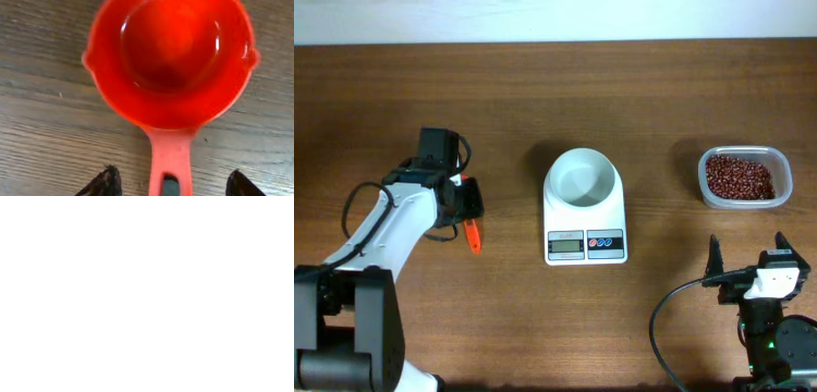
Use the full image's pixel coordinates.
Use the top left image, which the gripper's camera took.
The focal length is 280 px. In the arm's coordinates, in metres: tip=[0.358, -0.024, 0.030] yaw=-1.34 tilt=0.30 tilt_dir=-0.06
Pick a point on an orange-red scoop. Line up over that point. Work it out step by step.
Orange-red scoop: at (169, 45)
Where the gripper would land: (171, 162)
Error right in the image ≈ 0.000 m
Error up in the image ≈ 0.047 m
Image right, in the arm's axes = (cos(yaw), sin(yaw)) = (cos(-1.34), sin(-1.34)) = (0.229, -0.973)
Image up, in the arm's axes = (-sin(yaw), cos(yaw)) = (0.973, 0.229)
Move = error right × image right + error up × image up = 0.000 × (0.229, -0.973) + 0.047 × (0.973, 0.229) = (0.046, 0.011) m
New position = tip + move = (0.358, -0.024) + (0.046, 0.011) = (0.404, -0.013) m
Length of the move = √(0.046² + 0.011²) = 0.047 m
Lined up before moving (within 0.02 m)? 0.047 ≥ 0.02, so no
